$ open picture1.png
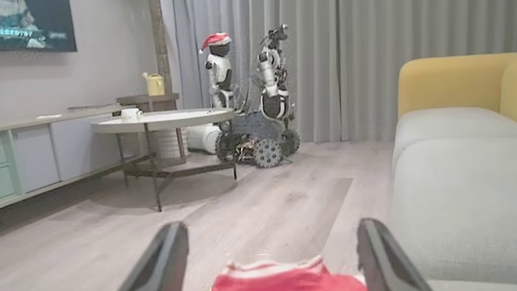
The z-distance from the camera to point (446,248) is 0.70 meters.
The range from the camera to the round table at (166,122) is 2.14 meters.
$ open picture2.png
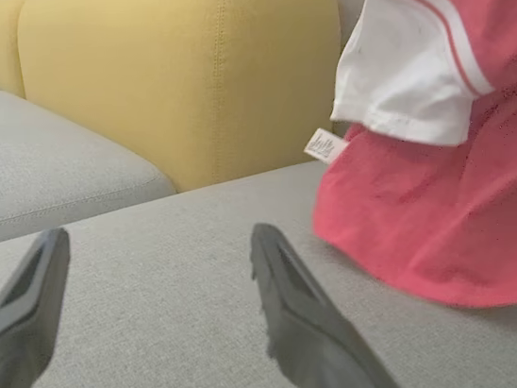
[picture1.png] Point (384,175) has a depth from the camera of 2.50 meters.
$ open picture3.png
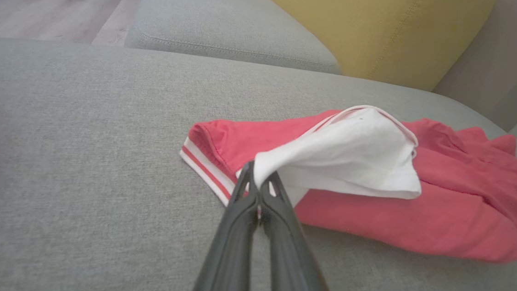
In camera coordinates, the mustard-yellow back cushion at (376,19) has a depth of 0.59 meters.
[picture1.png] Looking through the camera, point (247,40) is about 3.98 meters away.
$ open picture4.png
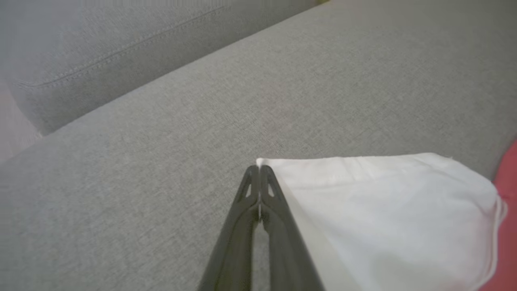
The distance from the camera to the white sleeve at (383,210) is 0.12 meters.
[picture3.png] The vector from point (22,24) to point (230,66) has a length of 1.39 meters.
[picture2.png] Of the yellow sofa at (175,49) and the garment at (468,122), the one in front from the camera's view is the garment.
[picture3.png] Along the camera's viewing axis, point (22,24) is 1.03 meters out.
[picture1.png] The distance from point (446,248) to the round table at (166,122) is 1.66 meters.
